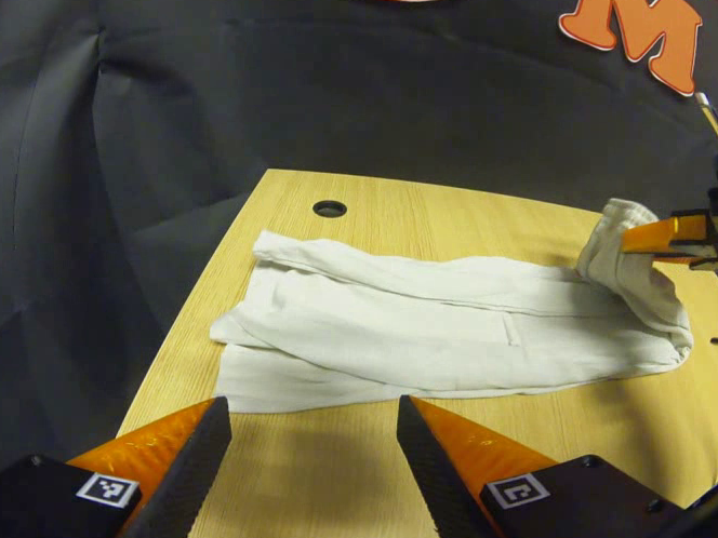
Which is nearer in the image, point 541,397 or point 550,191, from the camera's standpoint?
point 541,397

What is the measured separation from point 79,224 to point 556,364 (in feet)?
2.282

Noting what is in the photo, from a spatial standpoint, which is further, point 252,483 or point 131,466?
point 252,483

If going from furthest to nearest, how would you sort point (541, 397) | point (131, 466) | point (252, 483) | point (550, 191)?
point (550, 191)
point (541, 397)
point (252, 483)
point (131, 466)

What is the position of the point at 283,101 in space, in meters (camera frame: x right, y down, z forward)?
(-0.114, -0.311, 0.492)

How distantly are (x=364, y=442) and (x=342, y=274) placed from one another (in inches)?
8.01

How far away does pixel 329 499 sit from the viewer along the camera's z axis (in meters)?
0.211

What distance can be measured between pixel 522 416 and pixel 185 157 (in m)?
0.627

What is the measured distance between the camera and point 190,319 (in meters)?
0.335

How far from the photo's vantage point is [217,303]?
360mm

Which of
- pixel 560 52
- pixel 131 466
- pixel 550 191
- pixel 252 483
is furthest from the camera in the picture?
pixel 550 191

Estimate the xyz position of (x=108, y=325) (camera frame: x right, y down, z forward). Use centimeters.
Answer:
(-44.4, 12.3, 49.6)

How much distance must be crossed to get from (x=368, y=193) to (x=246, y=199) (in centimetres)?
22.4

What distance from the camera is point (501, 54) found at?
40.6cm

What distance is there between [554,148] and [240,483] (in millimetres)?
704

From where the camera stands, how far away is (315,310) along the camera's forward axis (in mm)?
358

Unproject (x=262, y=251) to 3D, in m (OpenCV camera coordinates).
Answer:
(-0.108, -0.023, 0.377)

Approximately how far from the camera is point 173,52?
367 mm

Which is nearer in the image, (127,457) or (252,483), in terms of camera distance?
(127,457)

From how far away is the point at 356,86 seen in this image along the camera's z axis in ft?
1.552

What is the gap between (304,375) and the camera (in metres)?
0.302

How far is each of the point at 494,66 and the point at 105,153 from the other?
2.099 ft

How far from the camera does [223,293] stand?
0.373 metres
